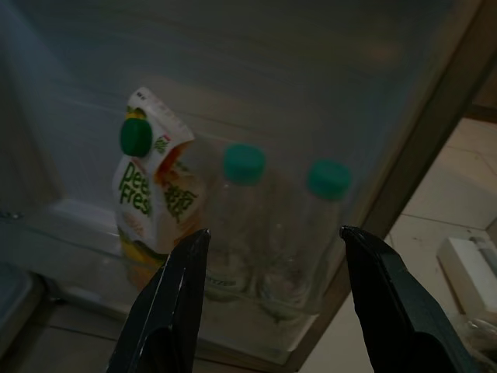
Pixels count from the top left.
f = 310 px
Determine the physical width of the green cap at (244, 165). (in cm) 2.6 cm
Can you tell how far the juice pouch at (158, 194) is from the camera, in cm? 22.1 cm
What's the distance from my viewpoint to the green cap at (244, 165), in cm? 20.0 cm
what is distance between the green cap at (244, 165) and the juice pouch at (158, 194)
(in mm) 68 mm
